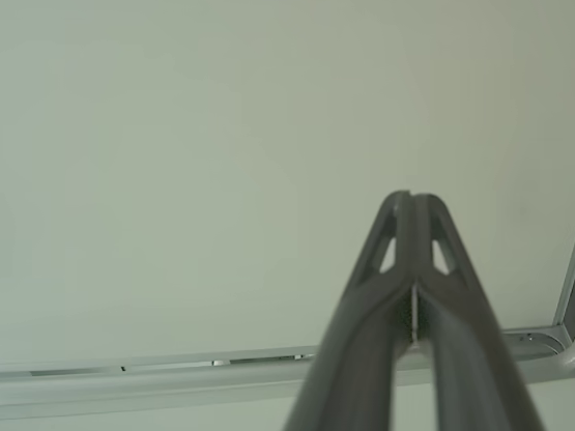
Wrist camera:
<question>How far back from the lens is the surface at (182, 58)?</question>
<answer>68.2 cm.</answer>
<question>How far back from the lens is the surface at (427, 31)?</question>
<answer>64.2 cm.</answer>
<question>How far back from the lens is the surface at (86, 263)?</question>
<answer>88.9 cm.</answer>
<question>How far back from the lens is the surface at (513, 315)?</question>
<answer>95.8 cm.</answer>
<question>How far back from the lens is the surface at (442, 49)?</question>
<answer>65.3 cm.</answer>
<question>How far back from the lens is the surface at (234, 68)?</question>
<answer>68.9 cm.</answer>
